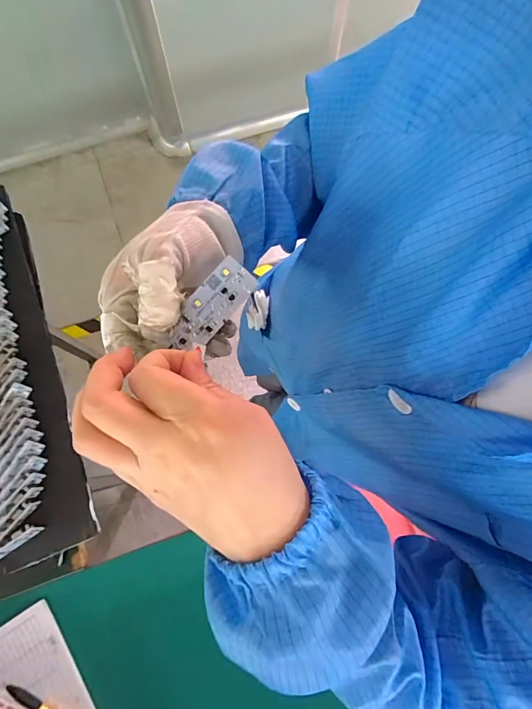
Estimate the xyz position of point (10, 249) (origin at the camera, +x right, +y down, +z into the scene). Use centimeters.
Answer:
(-37.5, -15.4, 58.4)

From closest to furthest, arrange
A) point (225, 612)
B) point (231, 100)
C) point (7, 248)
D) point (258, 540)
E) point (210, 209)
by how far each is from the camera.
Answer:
1. point (258, 540)
2. point (225, 612)
3. point (210, 209)
4. point (7, 248)
5. point (231, 100)

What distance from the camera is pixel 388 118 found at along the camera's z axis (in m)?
0.231

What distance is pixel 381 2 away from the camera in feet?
4.256

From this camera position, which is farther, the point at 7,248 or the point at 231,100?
the point at 231,100

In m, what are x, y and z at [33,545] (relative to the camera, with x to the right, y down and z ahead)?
(-0.284, 0.233, 0.486)

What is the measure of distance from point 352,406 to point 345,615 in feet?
0.578

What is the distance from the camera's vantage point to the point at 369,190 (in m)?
0.266

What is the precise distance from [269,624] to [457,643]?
0.160m

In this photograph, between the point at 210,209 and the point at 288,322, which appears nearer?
the point at 210,209

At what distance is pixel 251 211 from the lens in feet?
0.970

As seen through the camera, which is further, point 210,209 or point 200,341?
point 210,209

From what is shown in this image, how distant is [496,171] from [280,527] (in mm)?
199

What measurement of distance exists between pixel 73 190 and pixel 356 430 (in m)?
1.432

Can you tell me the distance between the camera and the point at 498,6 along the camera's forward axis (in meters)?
0.184

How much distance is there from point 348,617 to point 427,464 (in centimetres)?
12.5

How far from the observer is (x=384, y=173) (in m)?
0.252

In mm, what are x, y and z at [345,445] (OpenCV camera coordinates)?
(77, 88, 384)

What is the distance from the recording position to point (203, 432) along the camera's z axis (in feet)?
0.556

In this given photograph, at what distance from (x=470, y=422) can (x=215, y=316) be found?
0.156m

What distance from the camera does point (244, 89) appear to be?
4.258ft

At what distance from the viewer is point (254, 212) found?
29.7 cm

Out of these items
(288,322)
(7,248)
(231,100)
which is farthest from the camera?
(231,100)
